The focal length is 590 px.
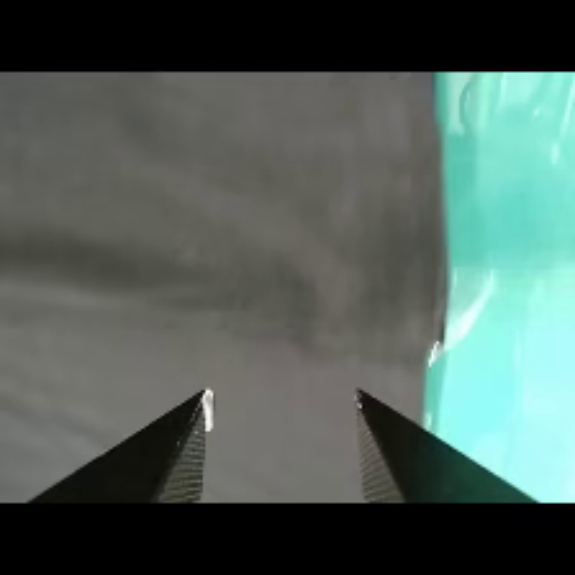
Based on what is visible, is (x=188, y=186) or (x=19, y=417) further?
(x=19, y=417)

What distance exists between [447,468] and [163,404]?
16.5cm

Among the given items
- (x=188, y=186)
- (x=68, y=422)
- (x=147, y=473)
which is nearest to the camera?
(x=147, y=473)

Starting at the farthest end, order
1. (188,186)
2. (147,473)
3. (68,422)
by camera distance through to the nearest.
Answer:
1. (68,422)
2. (188,186)
3. (147,473)

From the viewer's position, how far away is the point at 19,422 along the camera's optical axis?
0.991ft

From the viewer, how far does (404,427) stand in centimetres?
14.2

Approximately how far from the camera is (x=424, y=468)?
0.396 feet

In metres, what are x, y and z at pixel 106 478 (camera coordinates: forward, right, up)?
(0.110, -0.027, -0.030)

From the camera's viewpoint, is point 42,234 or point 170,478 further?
point 42,234

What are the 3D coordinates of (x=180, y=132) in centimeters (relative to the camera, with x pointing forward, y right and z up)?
(19.6, -2.3, 6.2)

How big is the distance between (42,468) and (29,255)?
0.437ft

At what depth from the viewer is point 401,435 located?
13.8cm

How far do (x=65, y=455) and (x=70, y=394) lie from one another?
0.148ft

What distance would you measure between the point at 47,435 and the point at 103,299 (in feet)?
0.328

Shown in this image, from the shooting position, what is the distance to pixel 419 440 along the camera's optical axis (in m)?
0.134

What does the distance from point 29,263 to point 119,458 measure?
14.7 cm

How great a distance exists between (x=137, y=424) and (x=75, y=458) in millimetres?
51

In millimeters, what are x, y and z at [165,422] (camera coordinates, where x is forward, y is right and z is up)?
(141, -20, -25)

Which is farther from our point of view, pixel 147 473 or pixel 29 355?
pixel 29 355

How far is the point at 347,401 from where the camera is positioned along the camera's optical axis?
23.2 centimetres

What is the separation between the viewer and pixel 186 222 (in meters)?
0.212

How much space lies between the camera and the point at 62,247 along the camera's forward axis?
23.3 centimetres

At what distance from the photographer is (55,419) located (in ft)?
0.960
